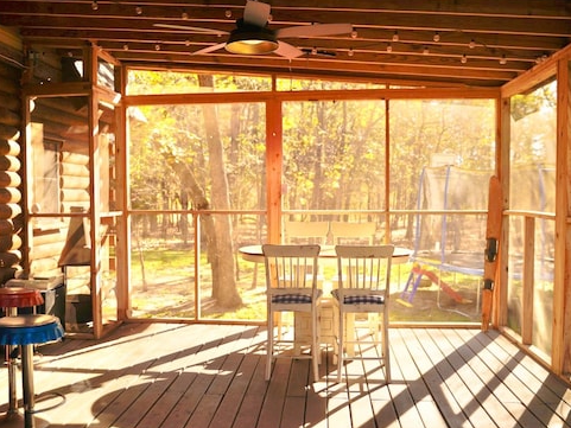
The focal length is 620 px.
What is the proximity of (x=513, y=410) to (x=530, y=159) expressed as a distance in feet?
8.98

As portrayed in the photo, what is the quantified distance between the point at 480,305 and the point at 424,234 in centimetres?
116

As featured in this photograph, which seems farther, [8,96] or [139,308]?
[139,308]

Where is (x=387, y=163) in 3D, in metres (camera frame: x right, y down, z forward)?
(1.07, -0.54, 6.60)

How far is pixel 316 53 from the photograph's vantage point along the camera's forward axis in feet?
16.7

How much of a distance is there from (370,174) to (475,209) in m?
1.35

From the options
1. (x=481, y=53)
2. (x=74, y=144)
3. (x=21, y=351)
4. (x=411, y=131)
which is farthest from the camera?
(x=411, y=131)

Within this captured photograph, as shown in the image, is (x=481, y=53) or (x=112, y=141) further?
(x=112, y=141)

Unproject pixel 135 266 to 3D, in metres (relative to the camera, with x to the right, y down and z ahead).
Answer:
(-1.93, 0.67, 7.92)

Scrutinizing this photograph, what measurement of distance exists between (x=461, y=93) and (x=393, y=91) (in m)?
0.70

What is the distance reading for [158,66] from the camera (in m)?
6.73

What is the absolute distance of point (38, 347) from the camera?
18.3 feet

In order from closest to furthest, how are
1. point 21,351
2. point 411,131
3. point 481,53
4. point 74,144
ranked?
point 21,351, point 481,53, point 74,144, point 411,131

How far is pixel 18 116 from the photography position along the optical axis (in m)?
5.93

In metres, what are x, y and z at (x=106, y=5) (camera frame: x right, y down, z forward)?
(-1.50, -1.75, 5.16)

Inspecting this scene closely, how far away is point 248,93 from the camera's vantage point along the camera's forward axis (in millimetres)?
6566

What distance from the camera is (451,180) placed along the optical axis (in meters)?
7.41

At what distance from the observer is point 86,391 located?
4.45 meters

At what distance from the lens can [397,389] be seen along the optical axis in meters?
4.66

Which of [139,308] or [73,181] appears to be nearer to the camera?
[73,181]

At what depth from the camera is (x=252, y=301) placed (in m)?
8.52

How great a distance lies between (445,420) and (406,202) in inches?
155

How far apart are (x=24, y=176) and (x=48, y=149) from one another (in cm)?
44
